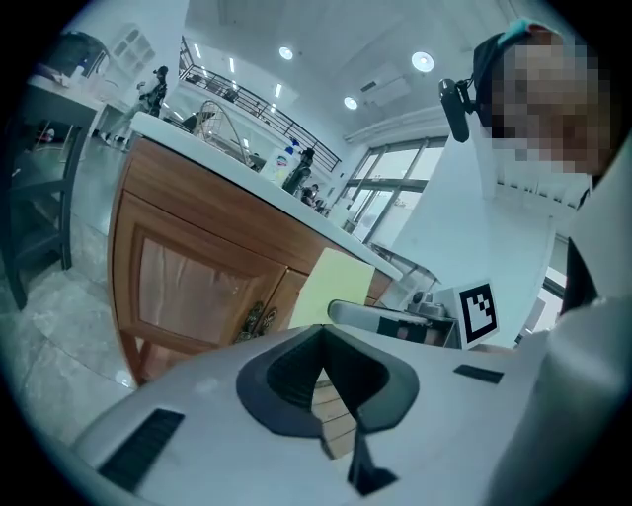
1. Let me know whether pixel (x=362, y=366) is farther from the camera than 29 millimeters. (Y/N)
Y
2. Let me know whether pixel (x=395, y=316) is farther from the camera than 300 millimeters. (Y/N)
N
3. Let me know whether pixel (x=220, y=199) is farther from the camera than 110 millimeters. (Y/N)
Y
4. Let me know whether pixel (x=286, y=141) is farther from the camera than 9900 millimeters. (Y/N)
N
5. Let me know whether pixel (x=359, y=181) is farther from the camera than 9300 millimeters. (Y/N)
N
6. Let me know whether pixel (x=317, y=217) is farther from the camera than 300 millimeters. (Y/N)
N
